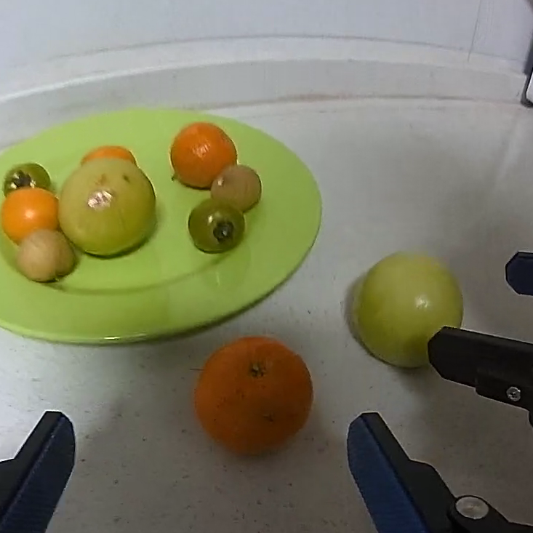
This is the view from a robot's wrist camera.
1. Grasp planning: width of the orange at (x=254, y=390)? No need to be exact.
Around 39 millimeters, I'd say.
2. What's the camera's distance to the apple at (x=407, y=294)? No need to be exact.
Estimated at 164 millimeters.
3. Figure out whether the green plate or the orange at (x=254, y=390) is nearer the camera.
The orange is closer to the camera.
